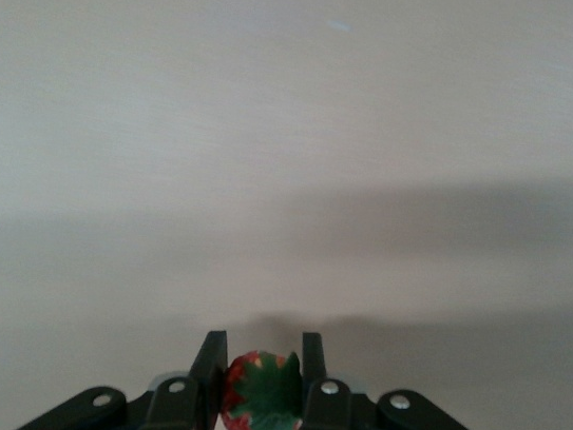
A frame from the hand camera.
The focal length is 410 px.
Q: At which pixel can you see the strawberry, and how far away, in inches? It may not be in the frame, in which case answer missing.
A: (259,397), 5.3 inches
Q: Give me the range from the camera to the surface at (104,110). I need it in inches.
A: Approximately 7.4 inches.
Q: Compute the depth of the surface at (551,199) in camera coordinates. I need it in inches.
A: The depth is 6.4 inches.
